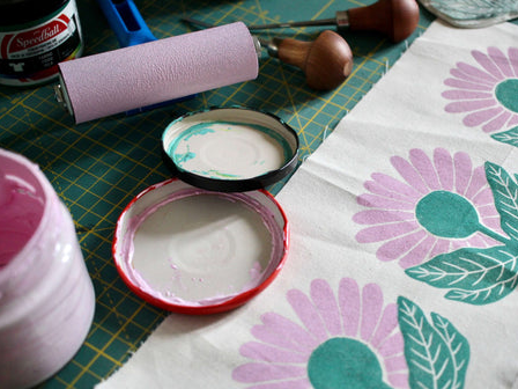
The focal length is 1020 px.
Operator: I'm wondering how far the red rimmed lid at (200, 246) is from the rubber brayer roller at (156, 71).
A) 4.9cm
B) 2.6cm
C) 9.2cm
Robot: C)
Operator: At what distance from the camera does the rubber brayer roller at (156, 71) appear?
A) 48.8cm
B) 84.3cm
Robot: A)
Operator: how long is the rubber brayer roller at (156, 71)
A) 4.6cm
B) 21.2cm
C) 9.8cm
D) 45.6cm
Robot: C)
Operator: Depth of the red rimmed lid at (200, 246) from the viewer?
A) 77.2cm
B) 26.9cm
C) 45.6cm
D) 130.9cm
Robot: C)
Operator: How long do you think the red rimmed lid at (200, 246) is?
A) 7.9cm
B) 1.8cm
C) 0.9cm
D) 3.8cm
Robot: A)
